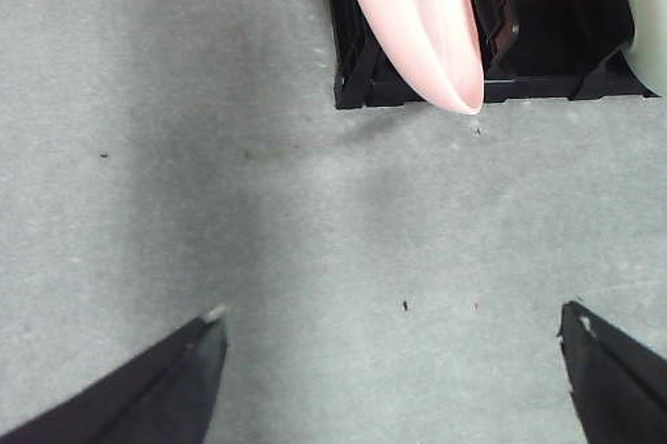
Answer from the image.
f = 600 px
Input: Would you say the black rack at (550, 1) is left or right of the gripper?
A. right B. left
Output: A.
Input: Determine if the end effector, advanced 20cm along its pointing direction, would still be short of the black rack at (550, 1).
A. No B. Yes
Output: B.
